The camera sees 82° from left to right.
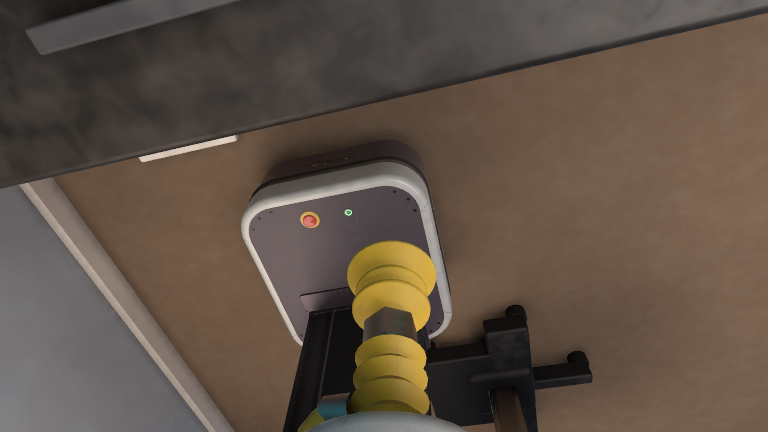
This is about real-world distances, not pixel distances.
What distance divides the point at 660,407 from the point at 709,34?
150.0 centimetres

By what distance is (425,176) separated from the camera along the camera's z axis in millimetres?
1150

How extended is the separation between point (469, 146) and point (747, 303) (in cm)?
116.0

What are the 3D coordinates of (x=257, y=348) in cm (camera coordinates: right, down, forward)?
(-48.8, 51.1, 170.0)

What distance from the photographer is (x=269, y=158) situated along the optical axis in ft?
4.150

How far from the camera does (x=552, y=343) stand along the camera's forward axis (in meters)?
1.643

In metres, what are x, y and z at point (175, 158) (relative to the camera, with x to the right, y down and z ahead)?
(-0.602, -0.166, 1.273)

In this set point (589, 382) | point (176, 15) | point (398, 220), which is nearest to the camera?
point (176, 15)

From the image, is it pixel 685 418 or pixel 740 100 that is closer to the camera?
pixel 740 100

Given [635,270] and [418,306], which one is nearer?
[418,306]

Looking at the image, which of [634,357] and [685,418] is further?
[685,418]

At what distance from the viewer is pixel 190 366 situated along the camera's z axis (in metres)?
1.767

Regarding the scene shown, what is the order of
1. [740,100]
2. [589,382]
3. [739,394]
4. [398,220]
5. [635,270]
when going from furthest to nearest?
[739,394] → [589,382] → [635,270] → [740,100] → [398,220]

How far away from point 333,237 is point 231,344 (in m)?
0.868

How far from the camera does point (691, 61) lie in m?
1.093

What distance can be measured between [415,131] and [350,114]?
183mm

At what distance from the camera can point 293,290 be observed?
47.21 inches

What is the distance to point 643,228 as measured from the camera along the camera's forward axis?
136.0 centimetres

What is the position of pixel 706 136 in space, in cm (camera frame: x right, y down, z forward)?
(87.6, -21.6, 119.6)

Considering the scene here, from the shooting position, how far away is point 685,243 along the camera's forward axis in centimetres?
138.6

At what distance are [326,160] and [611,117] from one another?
2.516 ft

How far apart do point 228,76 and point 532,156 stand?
101.4 cm

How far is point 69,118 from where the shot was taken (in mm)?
421
